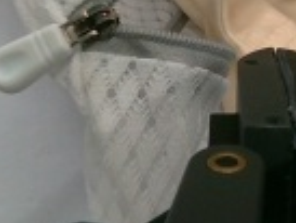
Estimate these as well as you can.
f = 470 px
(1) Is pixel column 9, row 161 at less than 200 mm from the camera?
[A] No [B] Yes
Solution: B
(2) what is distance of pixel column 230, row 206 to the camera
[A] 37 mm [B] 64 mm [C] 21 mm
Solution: B
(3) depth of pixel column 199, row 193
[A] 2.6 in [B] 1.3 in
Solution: A
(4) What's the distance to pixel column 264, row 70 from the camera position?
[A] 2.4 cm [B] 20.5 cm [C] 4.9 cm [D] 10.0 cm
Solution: D
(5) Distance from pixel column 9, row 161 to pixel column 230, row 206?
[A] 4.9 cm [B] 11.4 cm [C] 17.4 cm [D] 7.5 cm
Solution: B
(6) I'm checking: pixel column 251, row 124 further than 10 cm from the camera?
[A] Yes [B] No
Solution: B
